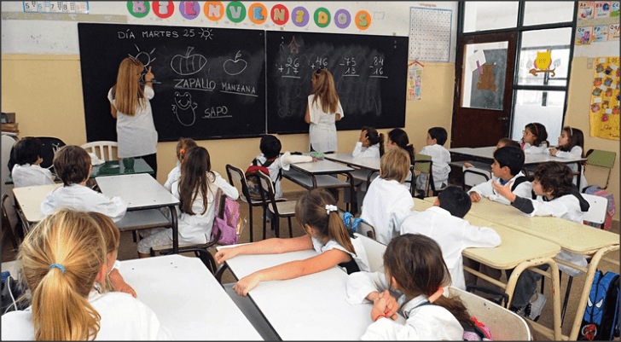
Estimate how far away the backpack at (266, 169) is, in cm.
384.0
